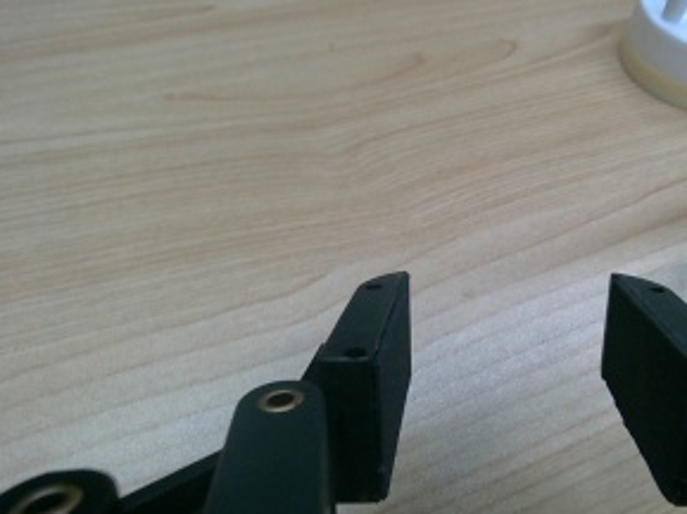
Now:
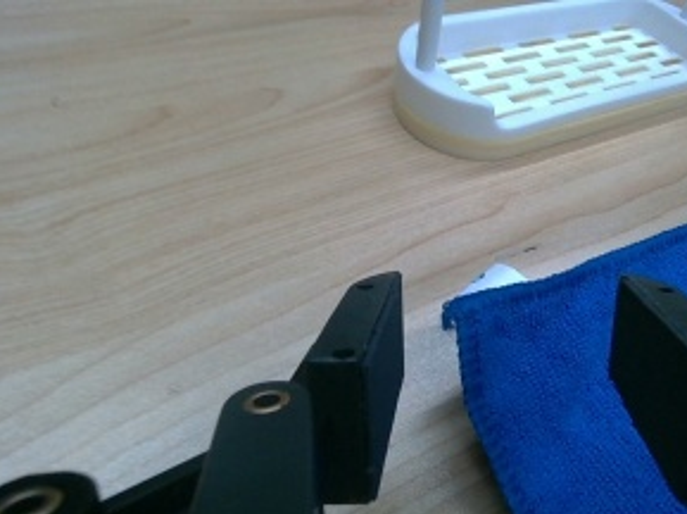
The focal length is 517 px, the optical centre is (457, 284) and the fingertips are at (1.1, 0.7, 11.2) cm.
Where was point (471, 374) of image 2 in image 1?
out of view
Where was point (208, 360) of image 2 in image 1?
[491, 272]
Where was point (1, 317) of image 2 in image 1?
[323, 221]
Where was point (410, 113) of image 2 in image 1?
[645, 65]
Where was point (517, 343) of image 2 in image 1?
out of view
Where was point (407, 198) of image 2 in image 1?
[647, 146]
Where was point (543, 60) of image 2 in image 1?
out of view
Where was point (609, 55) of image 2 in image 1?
out of view
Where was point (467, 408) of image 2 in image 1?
out of view
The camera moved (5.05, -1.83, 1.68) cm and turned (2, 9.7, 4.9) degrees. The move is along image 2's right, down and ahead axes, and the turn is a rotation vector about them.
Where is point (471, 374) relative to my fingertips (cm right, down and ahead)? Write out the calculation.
Same point in image 1: out of view, so can't triangulate
Estimated depth ~ 13.6 cm
Right of the camera = (x - centre x) * depth / focal length = (471 - 457) * 13.6 / 517 = 0.4 cm
Down from the camera = (y - centre y) * depth / focal length = (374 - 284) * 13.6 / 517 = 2.4 cm
From the fingertips = (right, down, depth) - fingertips = (0.4, 2.4, 13.6) - (1.1, 0.7, 11.2) = (-0.7, 1.7, 2.4) cm
Between the fingers? no
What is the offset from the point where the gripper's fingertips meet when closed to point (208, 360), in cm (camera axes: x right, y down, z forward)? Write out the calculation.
Same point in image 1: (491, 272)
Lens distortion: small
Corrected for the turn = (491, 272) rotated by (-2, -9.7, -4.9) degrees = (403, 291)
Disparity in x = 403 - 208 = 195 px
Pixels from centre = 403 - 457 = -54 px
Depth = (focal length * move right - pixels from centre * move ahead) / disparity = (517 * 5.05 - (-54) * 1.68) / 195 = (2610.85 - (-90.72)) / 195 = 2701.57 / 195 = 13.9 cm
Right of the camera = (x - centre x) * depth / focal length = (208 - 457) * 13.9 / 517 = -6.7 cm
Down from the camera = (y - centre y) * depth / focal length = (360 - 284) * 13.9 / 517 = 2.0 cm
From the fingertips = (right, down, depth) - fingertips = (-6.7, 2.0, 13.9) - (1.1, 0.7, 11.2) = (-7.8, 1.3, 2.7) cm
Between the fingers? no
